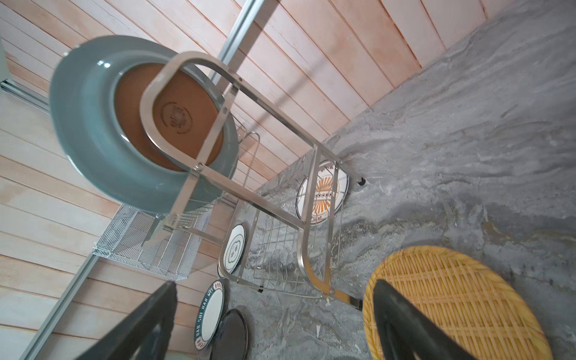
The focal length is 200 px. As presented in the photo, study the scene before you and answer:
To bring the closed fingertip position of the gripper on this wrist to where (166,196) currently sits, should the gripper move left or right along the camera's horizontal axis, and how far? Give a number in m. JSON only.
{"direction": "left", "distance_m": 0.126}

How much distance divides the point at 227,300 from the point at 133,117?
2.146 feet

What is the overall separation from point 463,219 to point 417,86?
30.5 cm

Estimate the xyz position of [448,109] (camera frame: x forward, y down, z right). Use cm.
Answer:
(36.9, -11.5, 32.1)

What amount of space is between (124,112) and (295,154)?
0.603m

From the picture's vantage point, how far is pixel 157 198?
23.5 cm

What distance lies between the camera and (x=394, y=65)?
1.619 feet

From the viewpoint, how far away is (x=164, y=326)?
0.072m

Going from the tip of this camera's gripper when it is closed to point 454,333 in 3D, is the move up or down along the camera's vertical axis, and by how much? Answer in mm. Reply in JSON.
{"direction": "down", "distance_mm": 120}

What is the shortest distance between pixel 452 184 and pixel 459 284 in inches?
5.47

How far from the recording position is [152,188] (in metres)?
0.230

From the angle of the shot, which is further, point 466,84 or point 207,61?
point 466,84

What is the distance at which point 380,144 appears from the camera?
1.505 feet

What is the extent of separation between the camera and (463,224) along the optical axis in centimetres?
27.9

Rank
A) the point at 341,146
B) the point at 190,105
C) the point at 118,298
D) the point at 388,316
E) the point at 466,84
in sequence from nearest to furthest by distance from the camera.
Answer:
the point at 388,316 → the point at 190,105 → the point at 466,84 → the point at 341,146 → the point at 118,298

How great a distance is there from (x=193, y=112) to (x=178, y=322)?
252 mm

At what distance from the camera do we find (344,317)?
1.150 ft

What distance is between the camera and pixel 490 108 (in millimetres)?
316

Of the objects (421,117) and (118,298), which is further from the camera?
(118,298)

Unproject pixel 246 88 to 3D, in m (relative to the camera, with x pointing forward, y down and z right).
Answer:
(0.319, -0.131, -0.044)

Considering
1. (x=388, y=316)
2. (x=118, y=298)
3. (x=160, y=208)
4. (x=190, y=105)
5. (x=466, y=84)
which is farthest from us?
(x=118, y=298)

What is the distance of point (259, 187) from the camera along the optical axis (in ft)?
3.039

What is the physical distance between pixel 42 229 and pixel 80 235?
9.7cm

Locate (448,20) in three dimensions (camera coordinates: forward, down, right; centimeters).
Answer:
(41.7, -30.2, 36.4)

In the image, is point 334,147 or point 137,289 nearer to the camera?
point 334,147

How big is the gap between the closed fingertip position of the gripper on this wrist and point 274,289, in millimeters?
488

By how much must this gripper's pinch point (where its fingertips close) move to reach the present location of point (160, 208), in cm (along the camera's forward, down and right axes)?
(14.2, -1.6, -13.2)
